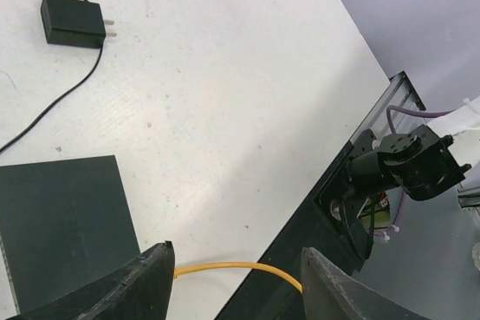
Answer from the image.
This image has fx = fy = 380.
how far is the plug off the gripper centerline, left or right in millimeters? It comes to 156 mm to the left.
